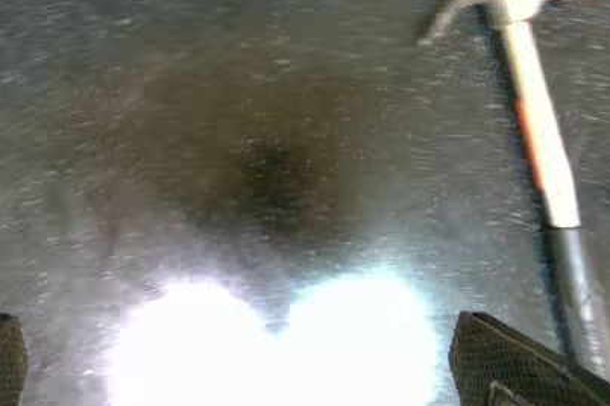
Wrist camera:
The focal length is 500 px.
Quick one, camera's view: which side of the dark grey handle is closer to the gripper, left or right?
Left.
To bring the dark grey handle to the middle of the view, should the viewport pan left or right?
Right.
